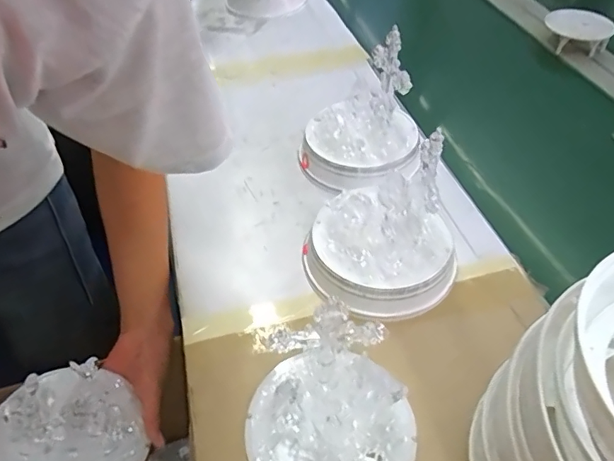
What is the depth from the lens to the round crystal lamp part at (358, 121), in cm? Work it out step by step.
Opposite edges: (393, 25), (392, 172)
Actual size across the line of sight ≈ 17.0 cm
Size in the image = √((393 - 392)² + (172 - 25)²) = 147 px
Focal length ≈ 490 px
Depth = focal length · actual size / size in the image = 490 · 17.0 / 147 = 56.7 cm
